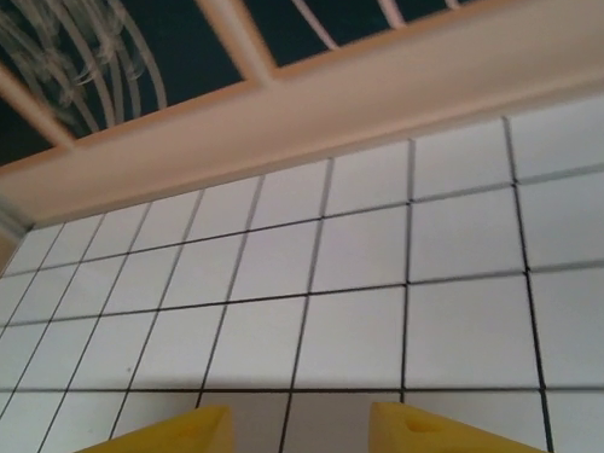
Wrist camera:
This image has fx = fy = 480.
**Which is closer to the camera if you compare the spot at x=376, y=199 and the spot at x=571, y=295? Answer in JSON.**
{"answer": "spot at x=571, y=295"}

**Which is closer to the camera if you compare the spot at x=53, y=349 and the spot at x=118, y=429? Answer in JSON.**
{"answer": "spot at x=118, y=429"}

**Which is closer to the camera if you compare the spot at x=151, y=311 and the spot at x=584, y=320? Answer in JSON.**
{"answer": "spot at x=584, y=320"}

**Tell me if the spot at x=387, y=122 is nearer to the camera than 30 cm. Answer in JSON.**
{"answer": false}

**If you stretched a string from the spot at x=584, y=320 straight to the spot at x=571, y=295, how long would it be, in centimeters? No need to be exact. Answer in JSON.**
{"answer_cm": 2}

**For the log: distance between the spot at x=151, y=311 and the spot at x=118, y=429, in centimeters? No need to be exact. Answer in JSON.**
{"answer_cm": 14}

